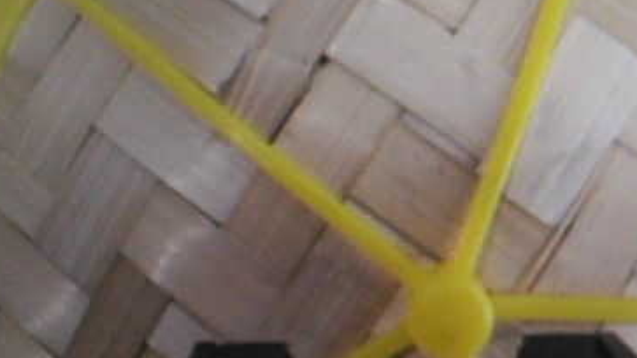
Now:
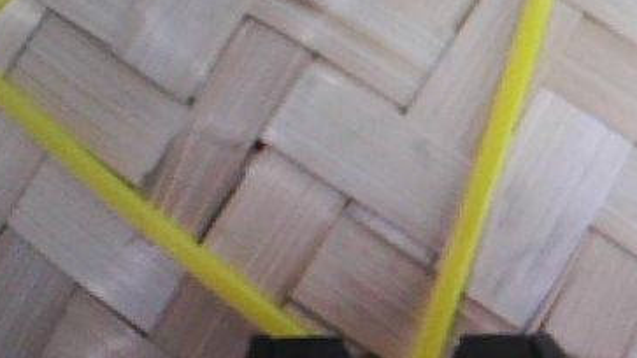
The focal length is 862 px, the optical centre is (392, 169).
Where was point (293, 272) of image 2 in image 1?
[353, 173]
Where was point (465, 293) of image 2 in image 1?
[505, 195]
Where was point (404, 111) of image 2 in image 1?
[453, 32]
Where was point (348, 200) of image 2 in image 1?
[402, 110]
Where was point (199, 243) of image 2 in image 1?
[269, 144]
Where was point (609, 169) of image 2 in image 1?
[634, 90]
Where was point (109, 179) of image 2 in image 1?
[188, 87]
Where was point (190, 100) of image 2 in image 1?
[263, 18]
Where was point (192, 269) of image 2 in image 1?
[263, 166]
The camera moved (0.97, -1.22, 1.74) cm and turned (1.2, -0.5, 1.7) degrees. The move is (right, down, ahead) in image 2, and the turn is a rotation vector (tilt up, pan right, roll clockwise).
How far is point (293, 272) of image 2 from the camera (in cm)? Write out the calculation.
In image 1: (353, 173)
Lens distortion: small
With the camera's turn undone = (353, 173) rotated by (-1.2, 0.5, -1.7) degrees = (361, 192)
Shift in y = 192 − 272 = -80 px
Pixels from centre = 192 − 169 = 23 px
Depth = (focal length × move down − pixels from centre × move ahead) / shift = (862 × (-1.22) − 23 × 1.74) / (-80) = (-1051.64 − 40.02) / (-80) = -1091.66 / (-80) = 13.6 cm
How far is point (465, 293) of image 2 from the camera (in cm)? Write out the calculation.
In image 1: (505, 195)
Lens distortion: small
With the camera's turn undone = (505, 195) rotated by (-1.2, 0.5, -1.7) degrees = (514, 210)
Shift in y = 210 − 293 = -83 px
Pixels from centre = 210 − 169 = 41 px
Depth = (focal length × move down − pixels from centre × move ahead) / shift = (862 × (-1.22) − 41 × 1.74) / (-83) = (-1051.64 − 71.34) / (-83) = -1122.98 / (-83) = 13.5 cm
